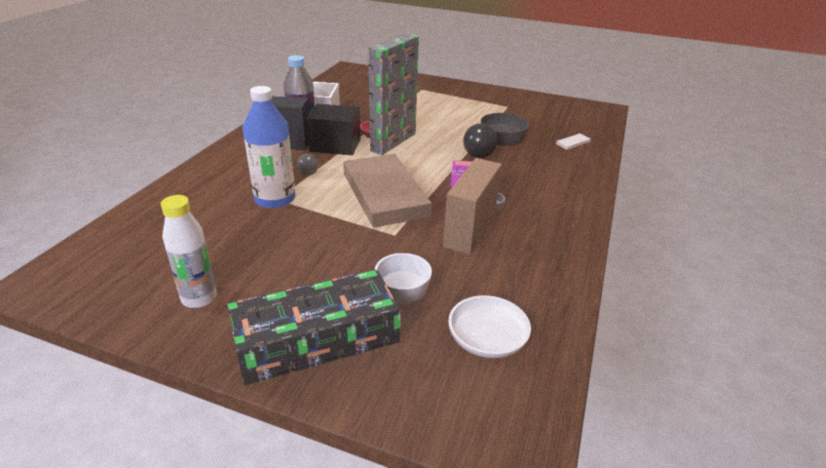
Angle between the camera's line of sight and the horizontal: 35 degrees
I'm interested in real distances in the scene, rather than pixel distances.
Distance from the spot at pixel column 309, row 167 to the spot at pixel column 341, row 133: 4 in
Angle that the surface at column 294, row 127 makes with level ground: 90 degrees
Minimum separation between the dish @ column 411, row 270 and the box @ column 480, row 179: 3 in
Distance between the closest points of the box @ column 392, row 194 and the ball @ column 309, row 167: 2 in
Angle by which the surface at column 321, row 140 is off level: 90 degrees
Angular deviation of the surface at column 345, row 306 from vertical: 90 degrees
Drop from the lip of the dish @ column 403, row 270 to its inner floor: 1 in
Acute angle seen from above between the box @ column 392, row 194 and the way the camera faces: 22 degrees
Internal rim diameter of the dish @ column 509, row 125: 4 in
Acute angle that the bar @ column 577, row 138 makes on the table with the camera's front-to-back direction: 54 degrees
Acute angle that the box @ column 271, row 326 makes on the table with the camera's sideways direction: 22 degrees
